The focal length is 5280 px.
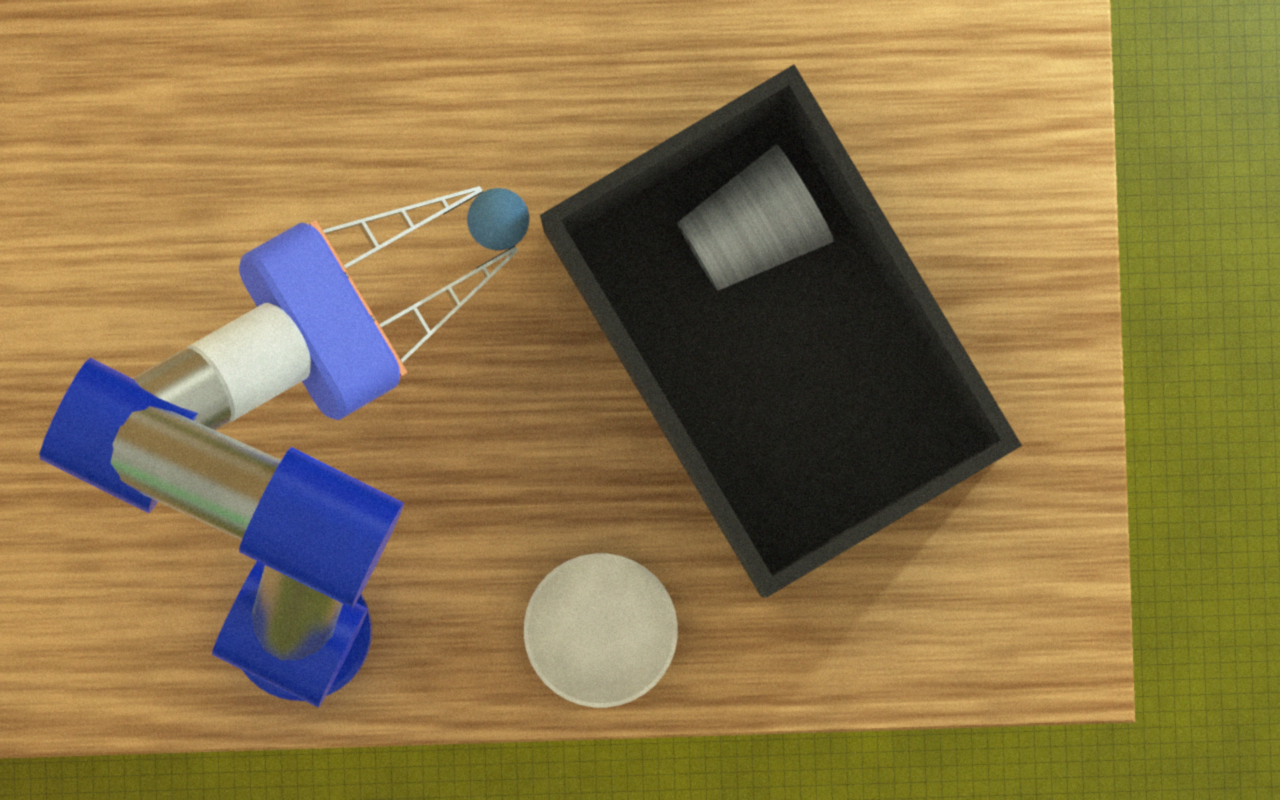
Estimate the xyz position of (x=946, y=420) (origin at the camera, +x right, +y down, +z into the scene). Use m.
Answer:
(0.216, 0.014, 3.721)

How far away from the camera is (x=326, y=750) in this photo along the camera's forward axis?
14.601ft

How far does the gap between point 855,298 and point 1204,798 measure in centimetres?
89.3

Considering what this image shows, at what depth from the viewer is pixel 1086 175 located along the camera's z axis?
3731 mm

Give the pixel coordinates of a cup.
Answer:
[755, 222]

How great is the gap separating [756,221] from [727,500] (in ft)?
0.676

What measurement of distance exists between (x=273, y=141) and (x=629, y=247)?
10.35 inches

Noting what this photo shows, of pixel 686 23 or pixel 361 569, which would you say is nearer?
pixel 361 569

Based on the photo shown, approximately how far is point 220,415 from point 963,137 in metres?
0.592

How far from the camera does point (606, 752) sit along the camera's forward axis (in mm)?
4451

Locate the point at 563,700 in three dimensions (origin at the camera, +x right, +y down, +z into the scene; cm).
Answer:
(-5.4, 21.2, 371.6)

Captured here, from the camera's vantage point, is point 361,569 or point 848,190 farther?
point 848,190

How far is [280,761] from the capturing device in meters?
4.450

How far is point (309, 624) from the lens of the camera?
346.9 centimetres

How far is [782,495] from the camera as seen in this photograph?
3719 mm

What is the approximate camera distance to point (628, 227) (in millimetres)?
3726

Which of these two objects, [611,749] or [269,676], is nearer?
[269,676]

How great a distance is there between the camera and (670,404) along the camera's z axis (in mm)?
3721
